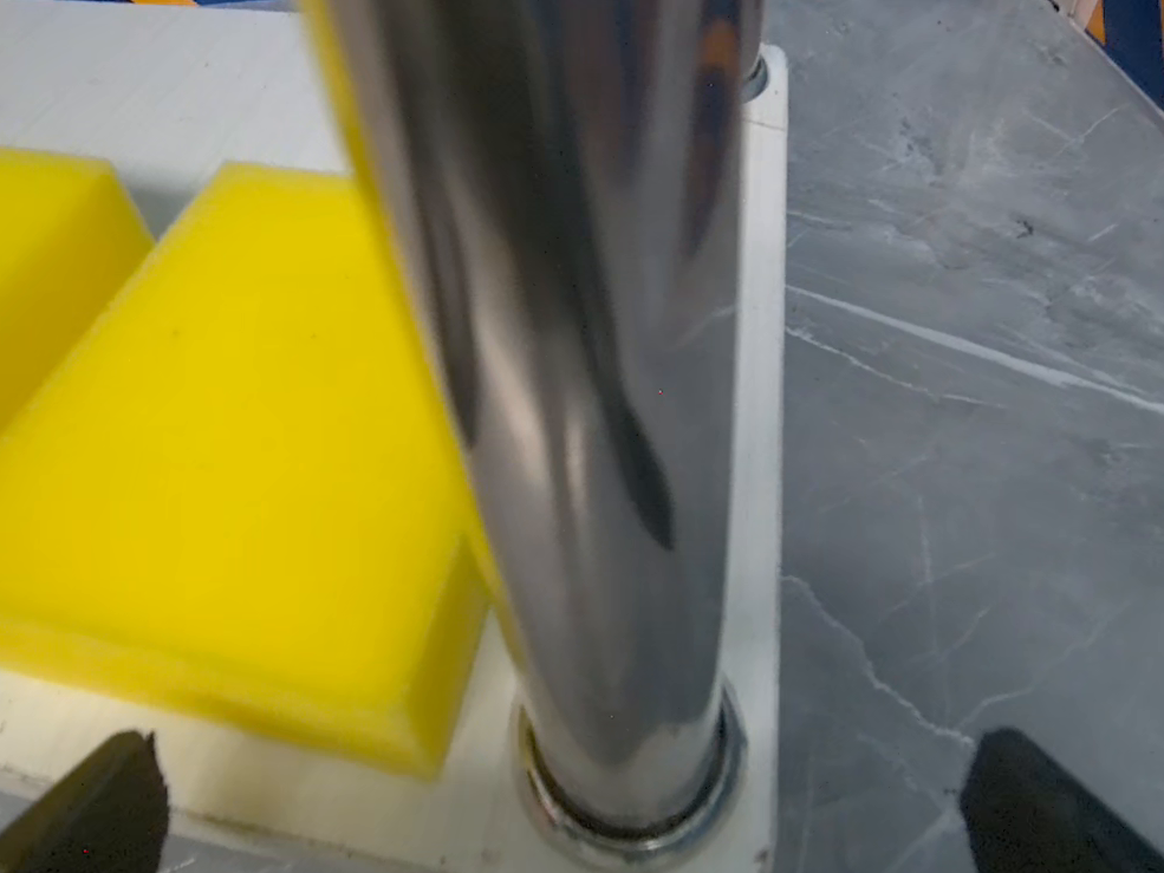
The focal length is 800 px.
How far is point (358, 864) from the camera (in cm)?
10.6
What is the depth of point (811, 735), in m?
0.168
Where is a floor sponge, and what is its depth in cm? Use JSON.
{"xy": [203, 544], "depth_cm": 10.2}
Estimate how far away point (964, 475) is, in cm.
20.7
